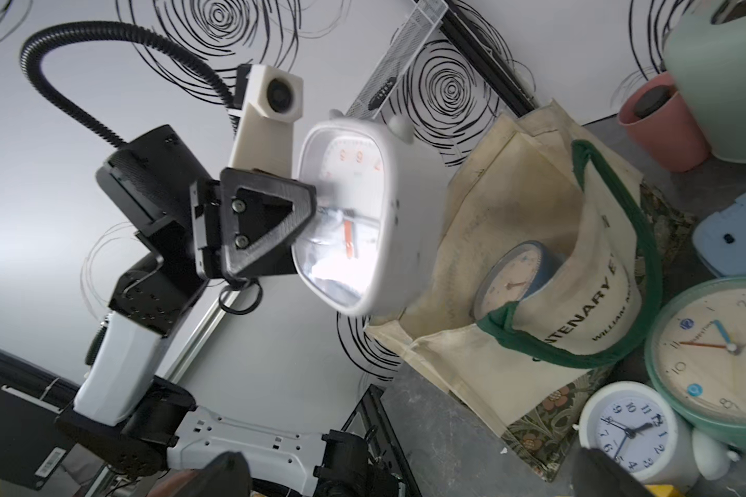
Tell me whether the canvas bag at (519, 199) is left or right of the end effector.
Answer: Right.
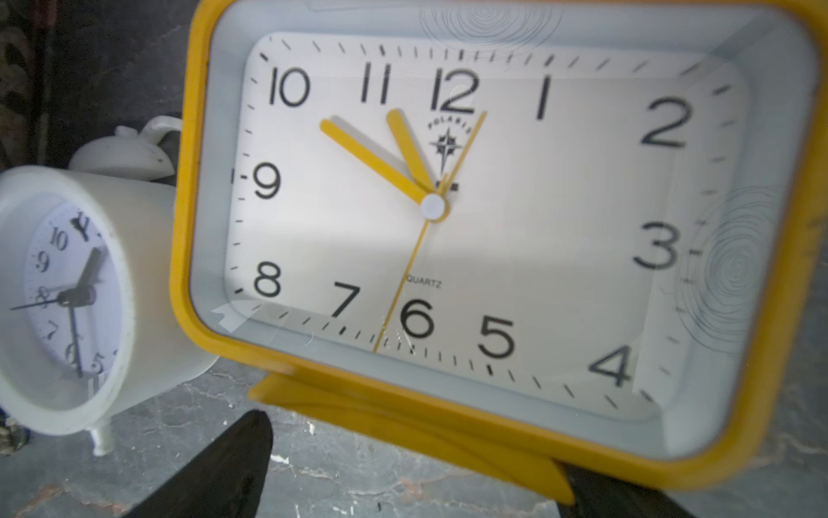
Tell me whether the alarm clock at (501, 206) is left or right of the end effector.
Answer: Right.
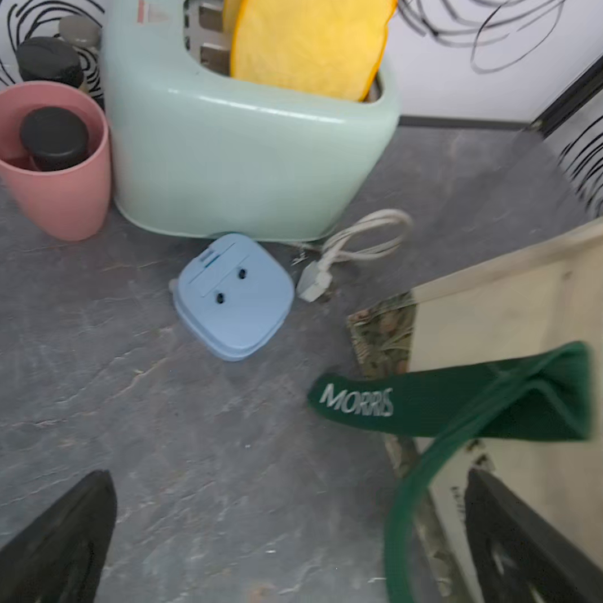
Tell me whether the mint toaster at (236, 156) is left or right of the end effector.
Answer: Left.
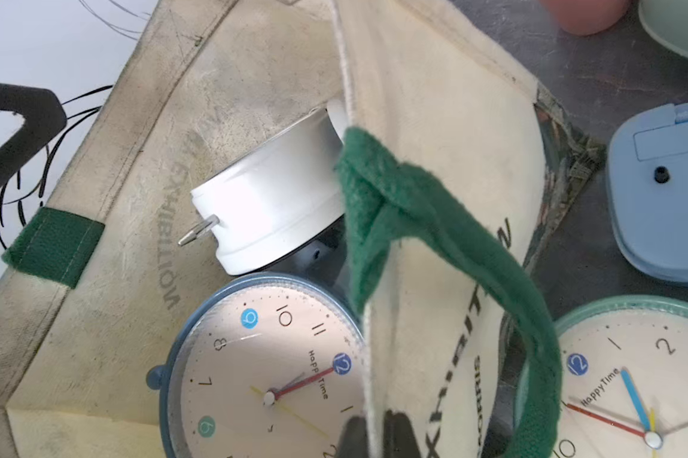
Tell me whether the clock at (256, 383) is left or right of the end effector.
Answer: Left.
